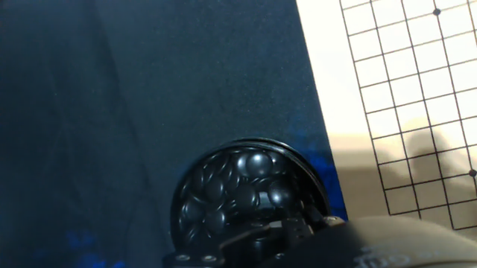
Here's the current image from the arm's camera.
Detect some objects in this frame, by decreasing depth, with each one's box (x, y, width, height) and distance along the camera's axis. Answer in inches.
1. white go board: [297, 0, 180, 238], 11.2 in
2. black round bowl: [171, 138, 160, 111], 10.7 in

